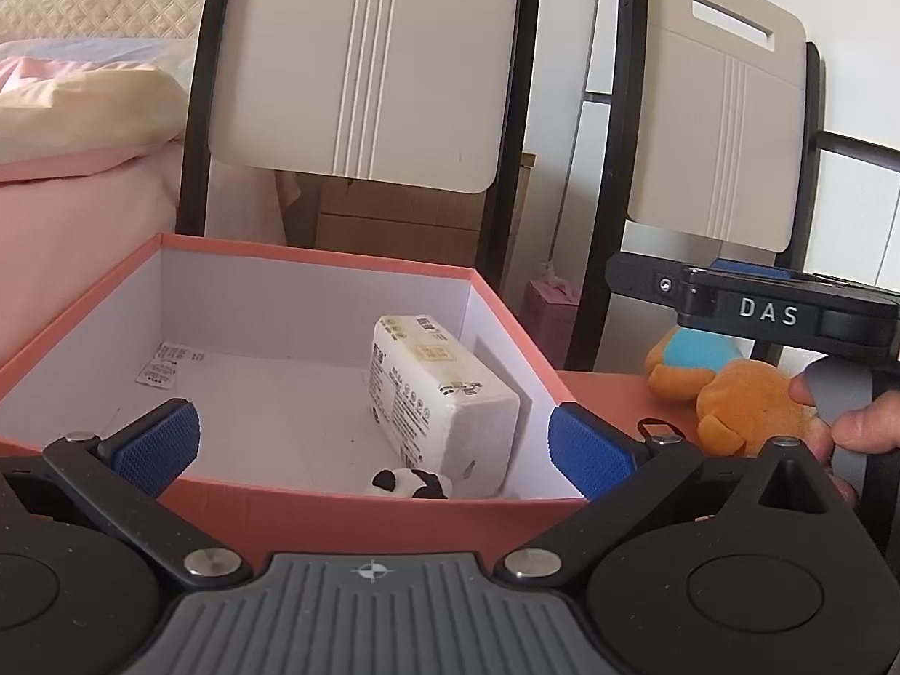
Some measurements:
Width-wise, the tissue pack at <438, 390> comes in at 9 centimeters.
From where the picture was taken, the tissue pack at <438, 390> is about 33 centimeters away.
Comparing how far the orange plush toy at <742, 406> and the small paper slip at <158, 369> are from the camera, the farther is the small paper slip.
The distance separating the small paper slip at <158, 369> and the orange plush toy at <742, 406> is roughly 48 centimeters.
